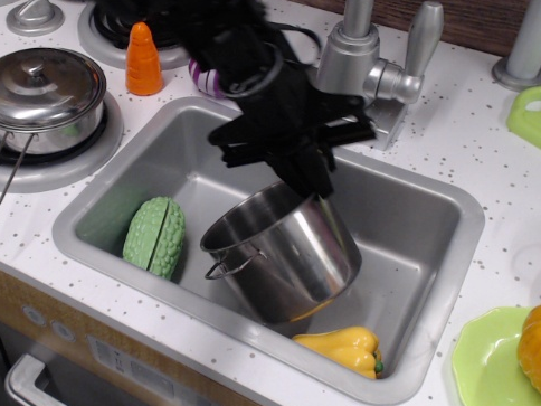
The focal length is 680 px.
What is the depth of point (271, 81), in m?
0.363
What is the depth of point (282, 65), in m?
0.369
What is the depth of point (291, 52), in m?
0.400
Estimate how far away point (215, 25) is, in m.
0.355
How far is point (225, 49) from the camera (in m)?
0.352
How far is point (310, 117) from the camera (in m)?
0.396
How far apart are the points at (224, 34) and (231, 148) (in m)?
0.107
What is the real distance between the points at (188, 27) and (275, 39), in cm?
5.0
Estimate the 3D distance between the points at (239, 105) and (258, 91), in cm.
2.5
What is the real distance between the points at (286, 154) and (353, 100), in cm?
5.9
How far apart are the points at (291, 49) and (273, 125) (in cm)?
4.7
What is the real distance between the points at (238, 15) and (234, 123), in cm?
8.9
